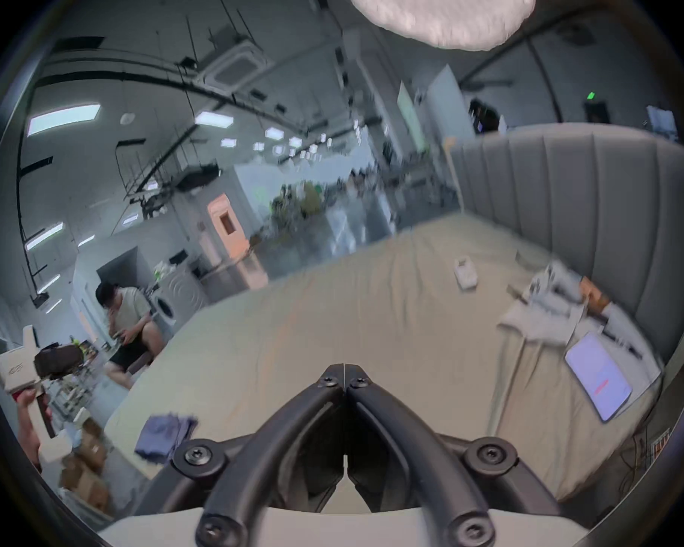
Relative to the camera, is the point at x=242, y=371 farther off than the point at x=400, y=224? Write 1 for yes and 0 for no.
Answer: 0
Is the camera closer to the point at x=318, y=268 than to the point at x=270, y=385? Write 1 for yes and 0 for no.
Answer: 0
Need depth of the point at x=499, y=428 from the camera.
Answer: 204 mm
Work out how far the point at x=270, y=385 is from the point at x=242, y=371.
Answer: 150 mm
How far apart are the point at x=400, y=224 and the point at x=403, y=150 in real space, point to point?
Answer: 3483 mm
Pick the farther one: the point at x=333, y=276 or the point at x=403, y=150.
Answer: the point at x=403, y=150
